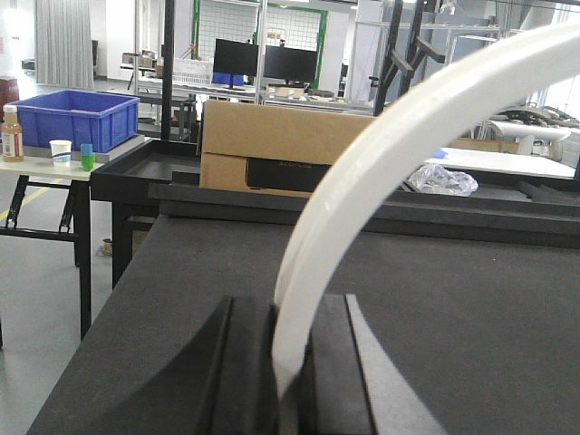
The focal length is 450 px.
Pixel <38, 163> lies at roughly 1.5 m from the camera.
The scene depth at pixel <119, 142> is 1.7 m.
From the camera's viewpoint, the closer of pixel <68, 169> and pixel <442, 219> is pixel <442, 219>.
Pixel <546, 205> appears at a camera distance of 1.4 m.
Relative to the camera, pixel <204, 301> sits at a depth of 0.7 m.
The range from the camera to pixel <459, 292> is 0.9 m.
